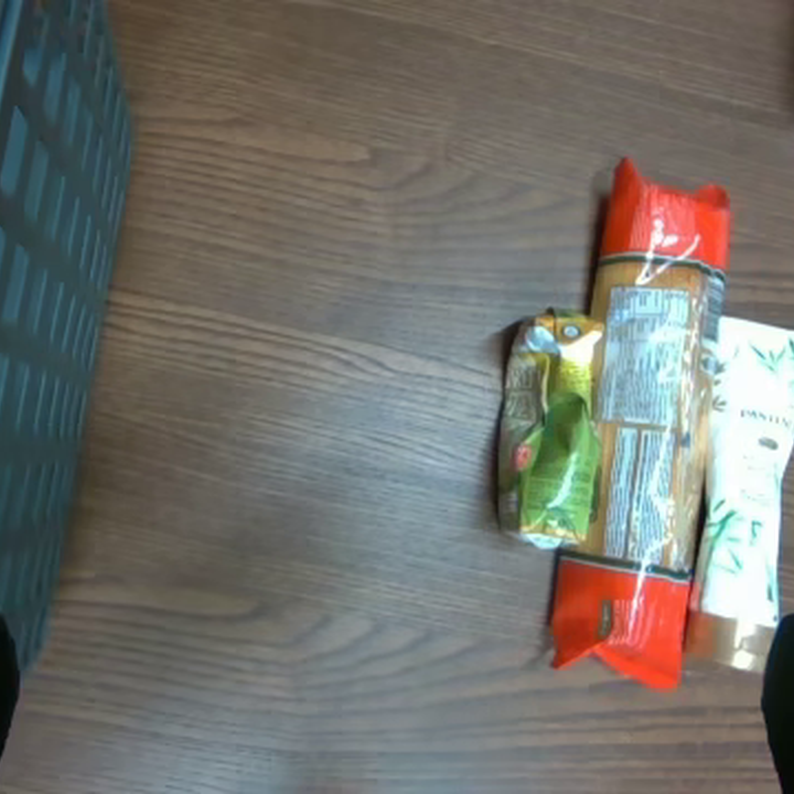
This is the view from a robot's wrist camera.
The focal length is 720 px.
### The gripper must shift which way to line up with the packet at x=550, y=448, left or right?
right

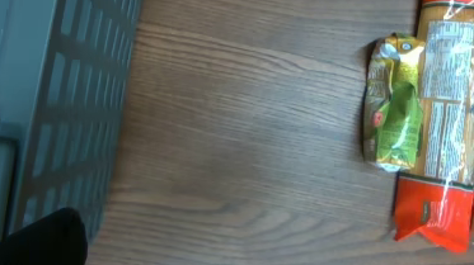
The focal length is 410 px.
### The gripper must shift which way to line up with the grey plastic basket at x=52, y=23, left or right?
left

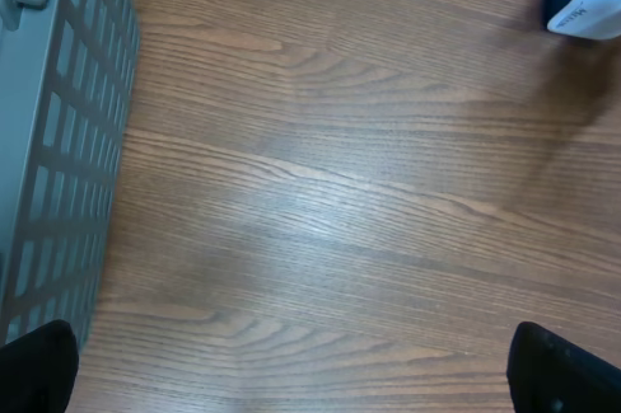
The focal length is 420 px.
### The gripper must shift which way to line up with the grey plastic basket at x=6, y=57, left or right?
left

